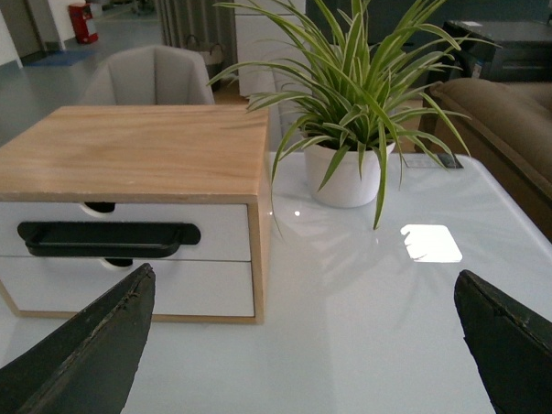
Horizontally, the handle located at [48, 239] is offset from the gripper to the left.
The along-axis distance from the fingertips to the handle located at [48, 239] works out to 238 mm.
